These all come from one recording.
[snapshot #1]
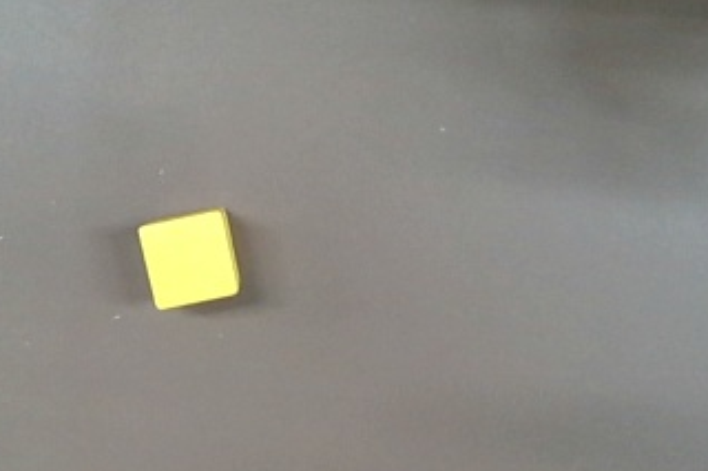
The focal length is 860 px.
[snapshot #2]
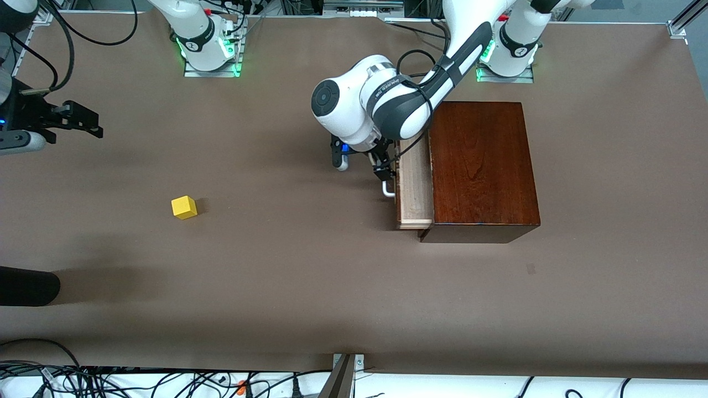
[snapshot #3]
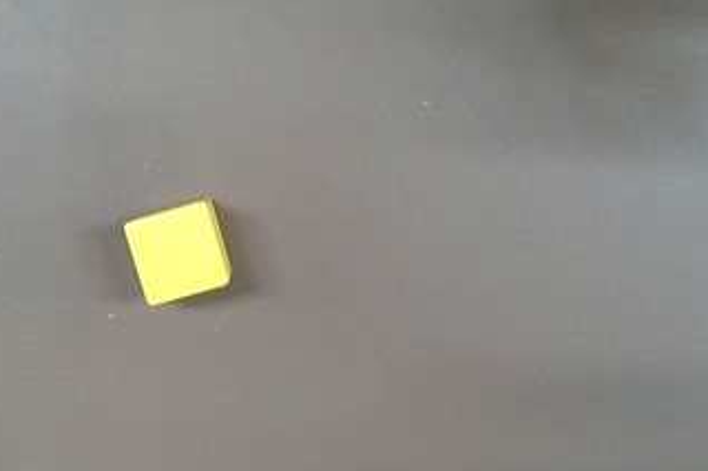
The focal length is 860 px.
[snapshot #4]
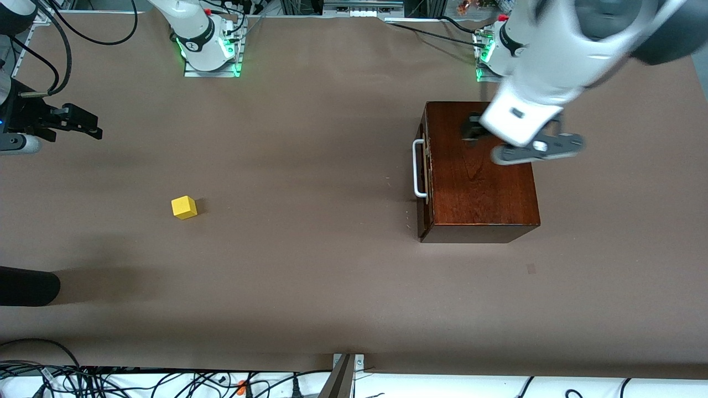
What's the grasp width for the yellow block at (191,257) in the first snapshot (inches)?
2.2
